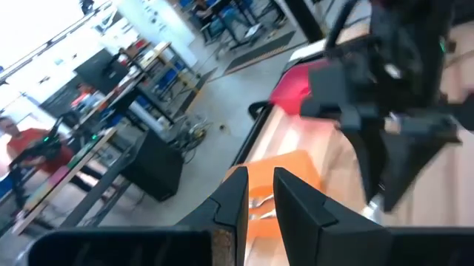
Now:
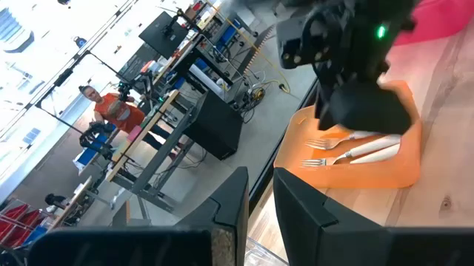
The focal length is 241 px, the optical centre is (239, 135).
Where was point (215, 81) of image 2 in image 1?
[157, 119]
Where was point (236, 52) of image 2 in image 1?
[178, 91]
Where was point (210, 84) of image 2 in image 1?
[151, 122]
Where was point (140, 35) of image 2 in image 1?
[75, 69]
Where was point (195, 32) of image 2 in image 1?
[136, 70]
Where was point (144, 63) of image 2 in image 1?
[76, 96]
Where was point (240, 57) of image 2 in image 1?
[182, 97]
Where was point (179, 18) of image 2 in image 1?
[121, 56]
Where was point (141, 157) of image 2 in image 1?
[64, 201]
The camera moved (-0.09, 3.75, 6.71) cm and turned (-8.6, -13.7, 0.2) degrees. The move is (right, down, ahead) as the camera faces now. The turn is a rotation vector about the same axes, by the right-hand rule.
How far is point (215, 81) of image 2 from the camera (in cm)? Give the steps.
In image 1: (157, 119)
Lens distortion: small
Corrected for the turn = (157, 119) rotated by (8.6, 13.7, -0.2) degrees = (216, 84)
Disparity in y = 84 - 81 = 3 px, too small to triangulate
Depth ~ 400.1 cm
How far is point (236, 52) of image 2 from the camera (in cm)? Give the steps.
In image 1: (178, 91)
Lens distortion: small
Corrected for the turn = (178, 91) rotated by (8.6, 13.7, -0.2) degrees = (236, 54)
Disparity in y = 54 - 52 = 2 px, too small to triangulate
Depth ~ 465.2 cm
